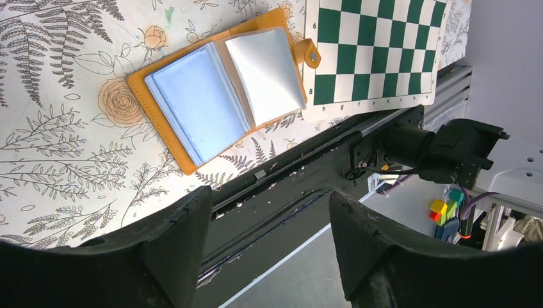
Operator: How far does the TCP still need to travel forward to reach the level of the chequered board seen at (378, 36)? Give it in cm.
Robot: The chequered board seen at (378, 36) lies ahead of the gripper tips, along the gripper axis, by 29.6 centimetres.
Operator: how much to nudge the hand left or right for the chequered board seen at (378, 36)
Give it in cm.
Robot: To be in line with the chequered board seen at (378, 36), the fingertips should slide 15.0 centimetres right.
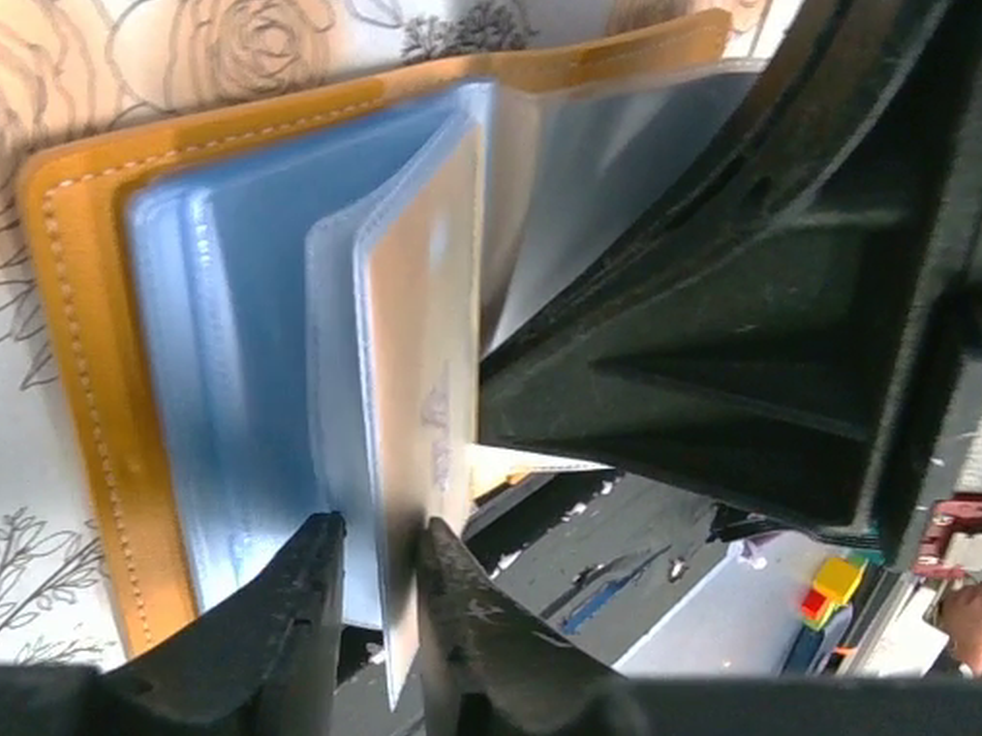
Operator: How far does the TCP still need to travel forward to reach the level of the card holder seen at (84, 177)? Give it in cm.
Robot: The card holder seen at (84, 177) lies ahead of the gripper tips, along the gripper axis, by 0.7 centimetres.
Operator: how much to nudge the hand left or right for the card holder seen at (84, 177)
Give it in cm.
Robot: To be in line with the card holder seen at (84, 177), the fingertips should slide 3.5 centimetres left.
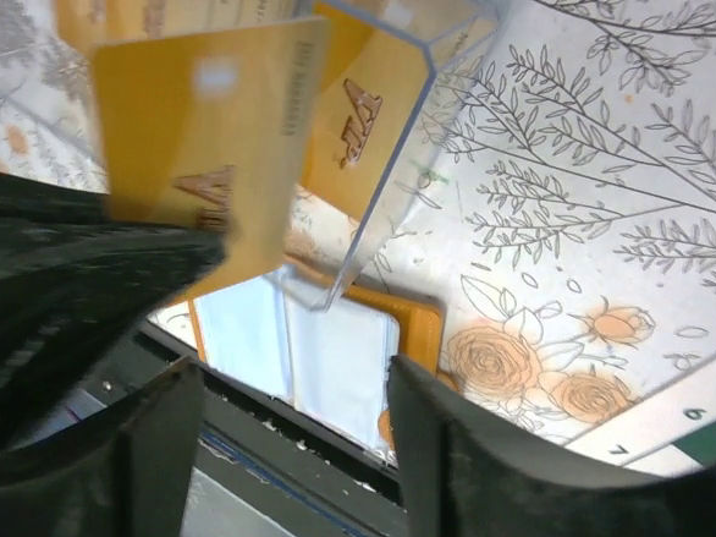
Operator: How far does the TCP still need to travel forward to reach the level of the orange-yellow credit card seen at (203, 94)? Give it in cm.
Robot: The orange-yellow credit card seen at (203, 94) lies ahead of the gripper tips, along the gripper axis, by 3.0 centimetres.
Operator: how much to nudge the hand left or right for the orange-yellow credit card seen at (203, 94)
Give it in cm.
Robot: To be in line with the orange-yellow credit card seen at (203, 94), the fingertips should slide 2.0 centimetres left.
